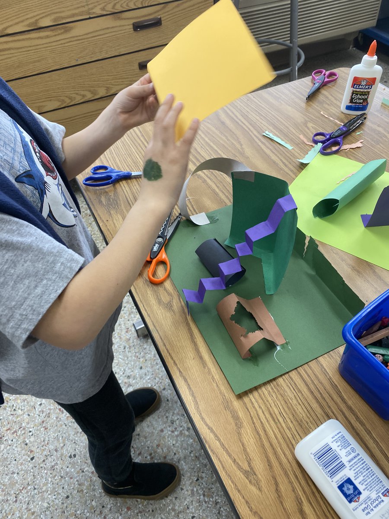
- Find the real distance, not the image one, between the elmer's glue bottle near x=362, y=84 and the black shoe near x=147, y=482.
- 36.1 inches.
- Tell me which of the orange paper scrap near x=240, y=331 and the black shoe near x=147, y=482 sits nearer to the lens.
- The orange paper scrap.
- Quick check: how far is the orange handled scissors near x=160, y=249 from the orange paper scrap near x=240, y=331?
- 7.9 inches.
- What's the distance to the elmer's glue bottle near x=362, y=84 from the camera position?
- 37.8 inches.
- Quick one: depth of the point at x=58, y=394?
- 28.8 inches.
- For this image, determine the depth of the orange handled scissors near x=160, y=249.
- 30.5 inches.
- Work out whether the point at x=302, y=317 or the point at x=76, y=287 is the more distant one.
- The point at x=302, y=317.
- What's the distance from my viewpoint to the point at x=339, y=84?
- 43.3 inches.
